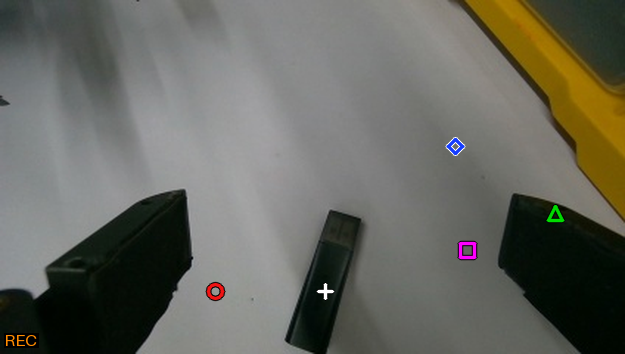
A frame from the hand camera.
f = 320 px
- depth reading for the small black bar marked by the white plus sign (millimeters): 141
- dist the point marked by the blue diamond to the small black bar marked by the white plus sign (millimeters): 99
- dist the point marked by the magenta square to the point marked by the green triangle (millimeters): 81
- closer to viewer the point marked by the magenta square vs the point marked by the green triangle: point marked by the green triangle
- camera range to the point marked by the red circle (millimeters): 155
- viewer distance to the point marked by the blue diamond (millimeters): 167
